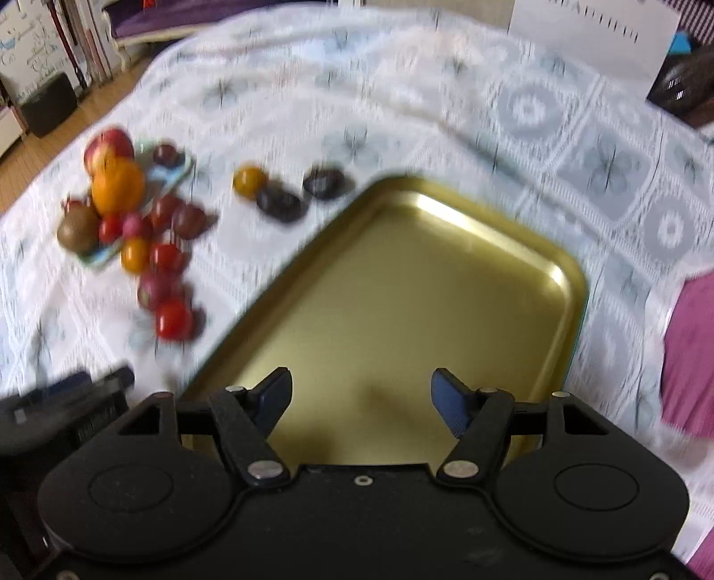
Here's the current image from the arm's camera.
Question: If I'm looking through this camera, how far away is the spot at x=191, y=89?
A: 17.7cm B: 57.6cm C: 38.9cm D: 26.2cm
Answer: C

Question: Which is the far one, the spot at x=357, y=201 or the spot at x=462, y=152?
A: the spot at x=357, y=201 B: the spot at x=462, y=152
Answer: B

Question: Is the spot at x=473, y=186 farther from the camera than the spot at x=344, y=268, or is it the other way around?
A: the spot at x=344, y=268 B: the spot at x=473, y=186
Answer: B

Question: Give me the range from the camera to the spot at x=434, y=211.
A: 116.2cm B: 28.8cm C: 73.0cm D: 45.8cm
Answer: B

